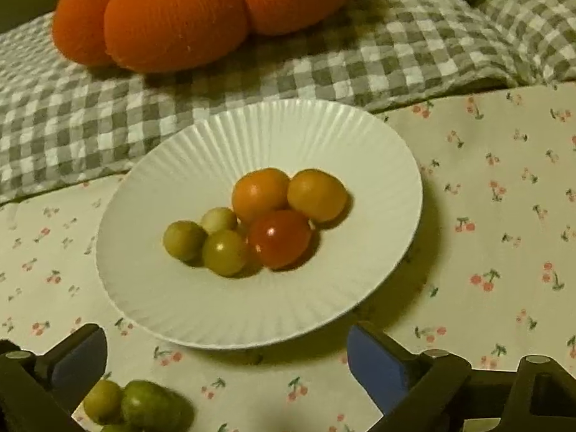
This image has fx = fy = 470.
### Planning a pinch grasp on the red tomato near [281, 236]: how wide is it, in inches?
1.4 inches

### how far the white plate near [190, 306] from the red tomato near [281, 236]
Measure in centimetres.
6.6 centimetres

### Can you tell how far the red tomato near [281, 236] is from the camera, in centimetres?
26.9 centimetres

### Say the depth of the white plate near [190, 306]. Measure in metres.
0.261 metres

